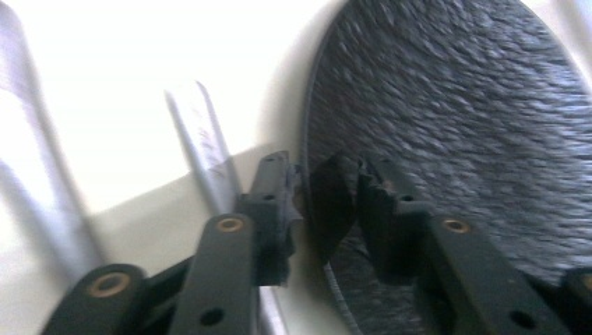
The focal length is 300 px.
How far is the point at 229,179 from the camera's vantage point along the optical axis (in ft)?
0.369

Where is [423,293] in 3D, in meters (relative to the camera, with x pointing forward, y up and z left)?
(0.069, -0.029, -0.029)

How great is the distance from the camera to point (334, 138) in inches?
4.30

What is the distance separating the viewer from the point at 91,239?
3.61 inches

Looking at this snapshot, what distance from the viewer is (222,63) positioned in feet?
0.395

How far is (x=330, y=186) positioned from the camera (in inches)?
4.10

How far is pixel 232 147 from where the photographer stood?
0.115m

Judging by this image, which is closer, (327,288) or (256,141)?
(327,288)

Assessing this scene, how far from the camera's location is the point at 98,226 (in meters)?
0.094

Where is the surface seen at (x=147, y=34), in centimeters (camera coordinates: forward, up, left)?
(11.1, 4.9, 5.5)

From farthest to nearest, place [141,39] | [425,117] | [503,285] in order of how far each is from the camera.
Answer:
[425,117], [141,39], [503,285]

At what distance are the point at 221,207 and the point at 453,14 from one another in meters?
0.147

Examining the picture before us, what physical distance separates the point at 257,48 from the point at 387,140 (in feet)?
0.217

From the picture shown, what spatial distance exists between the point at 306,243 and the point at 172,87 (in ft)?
0.243

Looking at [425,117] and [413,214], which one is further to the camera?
[425,117]

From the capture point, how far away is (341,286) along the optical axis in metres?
0.096

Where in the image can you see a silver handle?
(203, 140)

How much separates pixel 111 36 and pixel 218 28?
39mm
